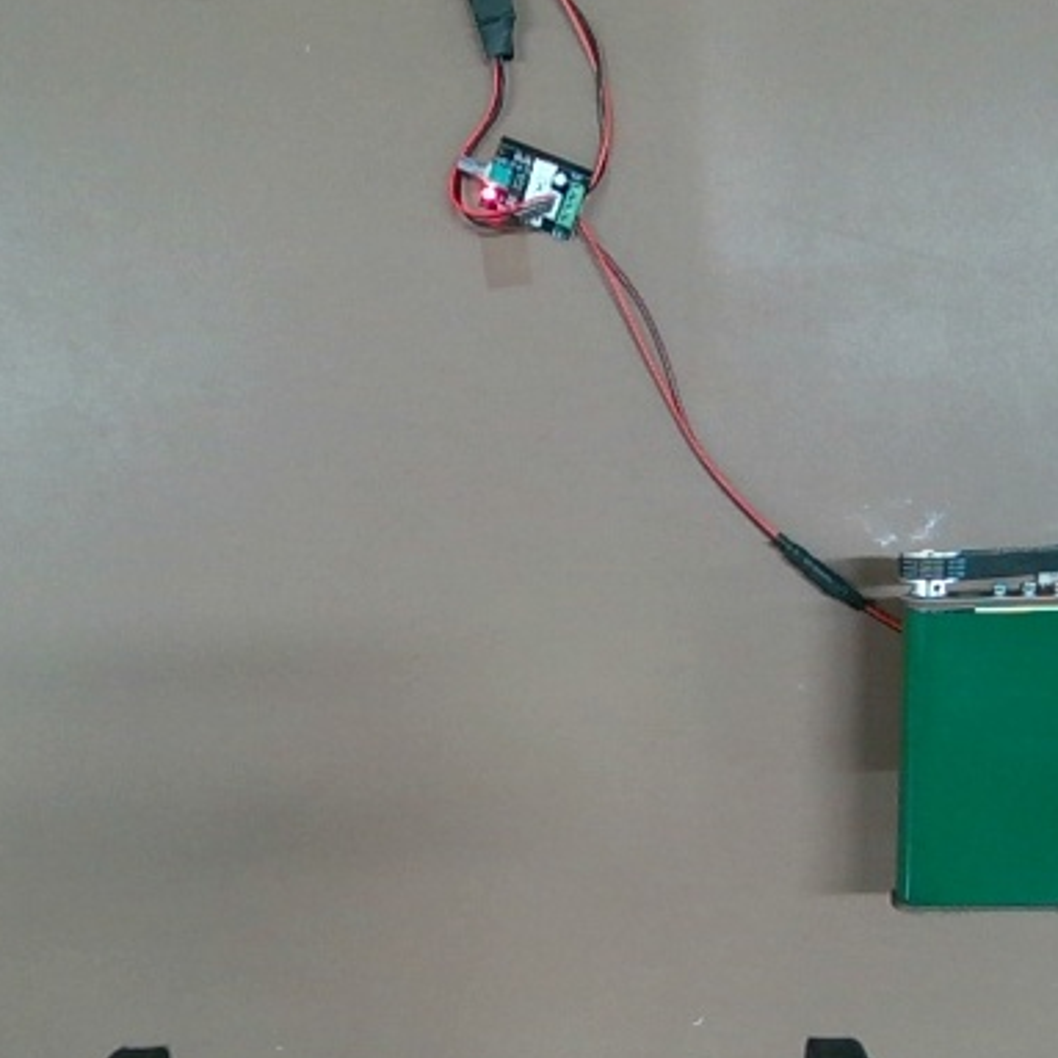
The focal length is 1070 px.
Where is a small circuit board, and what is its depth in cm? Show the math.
Position in the image: (520, 169)
Edges: (491, 172), (581, 206)
Apparent size = √((581 − 491)² + (206 − 172)²) = 96 px
Actual size ≈ 4.8 cm
Depth = focal length × actual size / apparent size = 1070 × 4.8 / 96 = 53.5 cm
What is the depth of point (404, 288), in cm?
55.0
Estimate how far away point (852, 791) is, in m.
0.593
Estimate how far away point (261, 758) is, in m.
0.604
